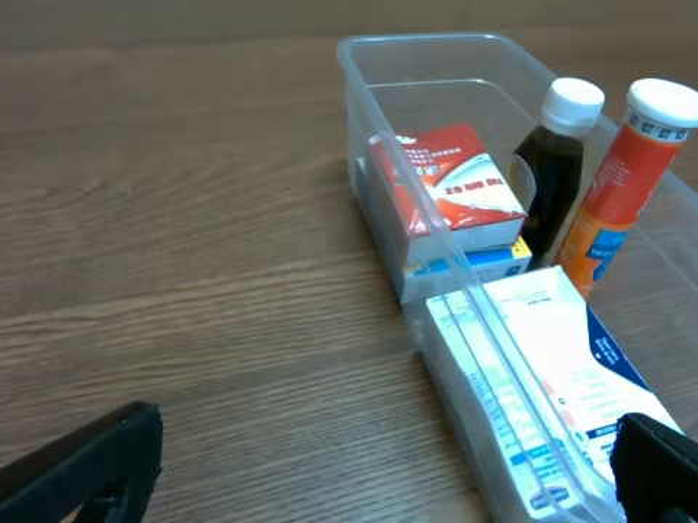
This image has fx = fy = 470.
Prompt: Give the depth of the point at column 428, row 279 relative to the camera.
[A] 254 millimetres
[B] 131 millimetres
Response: [A] 254 millimetres

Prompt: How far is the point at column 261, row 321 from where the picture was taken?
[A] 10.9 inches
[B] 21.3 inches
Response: [A] 10.9 inches

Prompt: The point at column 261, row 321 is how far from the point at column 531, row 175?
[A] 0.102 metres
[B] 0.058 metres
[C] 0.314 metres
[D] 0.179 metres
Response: [D] 0.179 metres

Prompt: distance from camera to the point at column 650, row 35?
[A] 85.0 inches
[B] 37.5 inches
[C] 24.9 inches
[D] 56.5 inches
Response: [C] 24.9 inches

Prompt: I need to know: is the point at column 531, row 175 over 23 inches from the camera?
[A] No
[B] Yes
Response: [A] No

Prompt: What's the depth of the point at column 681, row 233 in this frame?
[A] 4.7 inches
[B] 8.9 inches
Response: [B] 8.9 inches

